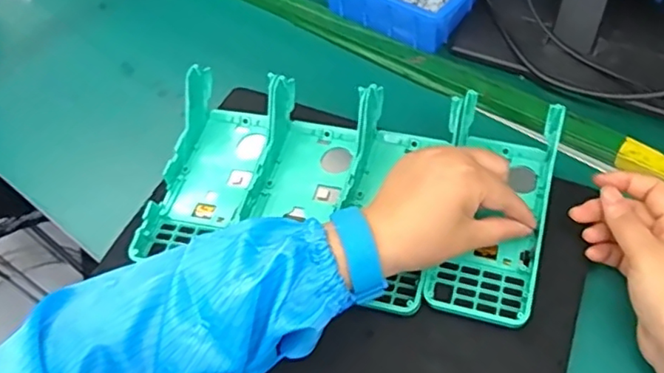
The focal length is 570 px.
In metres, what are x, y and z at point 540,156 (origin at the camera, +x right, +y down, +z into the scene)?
(0.173, -0.024, 0.454)

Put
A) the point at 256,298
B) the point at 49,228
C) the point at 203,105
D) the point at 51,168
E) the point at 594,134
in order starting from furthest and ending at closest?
the point at 49,228 > the point at 51,168 > the point at 203,105 > the point at 594,134 > the point at 256,298

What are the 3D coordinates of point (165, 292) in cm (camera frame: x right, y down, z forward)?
(-9.7, 6.2, 35.9)

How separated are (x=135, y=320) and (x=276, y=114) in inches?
8.12

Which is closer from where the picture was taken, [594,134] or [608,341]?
[608,341]

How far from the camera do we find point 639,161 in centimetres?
43.7

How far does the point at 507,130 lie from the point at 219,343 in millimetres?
277

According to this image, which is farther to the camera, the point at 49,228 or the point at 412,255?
the point at 49,228

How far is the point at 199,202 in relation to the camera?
1.577 ft

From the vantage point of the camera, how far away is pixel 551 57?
1.635 ft

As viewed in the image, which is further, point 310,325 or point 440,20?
point 440,20

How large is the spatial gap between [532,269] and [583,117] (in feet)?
0.519

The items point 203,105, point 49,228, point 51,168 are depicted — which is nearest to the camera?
point 203,105

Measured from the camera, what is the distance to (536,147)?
457 millimetres

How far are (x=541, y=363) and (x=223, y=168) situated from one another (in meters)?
0.293

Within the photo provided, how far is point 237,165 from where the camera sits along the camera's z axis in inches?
19.78

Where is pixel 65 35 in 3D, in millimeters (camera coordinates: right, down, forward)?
(-341, -199, 767)

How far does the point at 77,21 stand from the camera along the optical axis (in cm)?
76.4

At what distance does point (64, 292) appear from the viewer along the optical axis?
0.396 metres

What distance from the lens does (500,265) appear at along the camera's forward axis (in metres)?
0.413

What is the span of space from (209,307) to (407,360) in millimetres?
134

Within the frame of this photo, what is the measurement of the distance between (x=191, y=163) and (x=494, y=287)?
0.891 ft

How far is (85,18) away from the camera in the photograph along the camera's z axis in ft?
2.518
